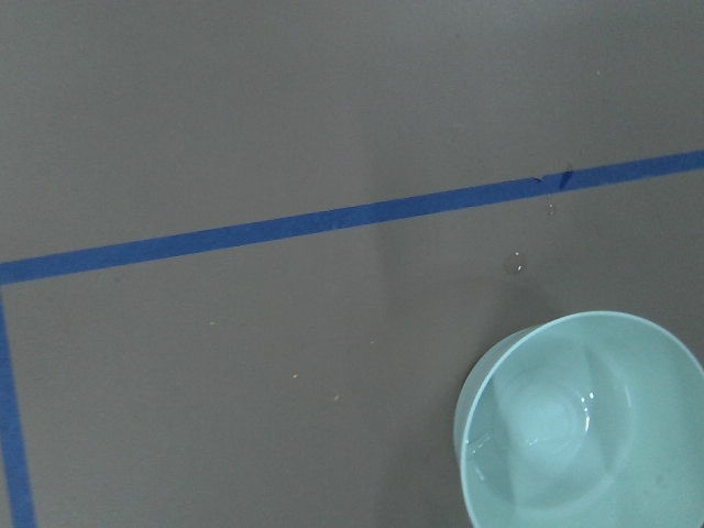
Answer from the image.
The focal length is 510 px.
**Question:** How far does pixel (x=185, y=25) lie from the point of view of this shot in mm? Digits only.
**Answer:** 253

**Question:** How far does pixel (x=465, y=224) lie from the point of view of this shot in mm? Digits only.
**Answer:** 269

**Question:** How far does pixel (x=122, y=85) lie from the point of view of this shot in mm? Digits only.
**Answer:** 249

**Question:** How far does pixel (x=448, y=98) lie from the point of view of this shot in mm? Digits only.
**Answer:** 270

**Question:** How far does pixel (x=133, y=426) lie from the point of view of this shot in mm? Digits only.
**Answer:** 246

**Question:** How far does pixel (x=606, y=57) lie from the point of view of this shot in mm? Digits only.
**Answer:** 283

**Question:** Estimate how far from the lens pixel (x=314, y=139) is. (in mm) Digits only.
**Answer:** 260

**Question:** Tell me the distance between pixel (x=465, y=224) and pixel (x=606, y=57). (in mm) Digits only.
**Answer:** 125

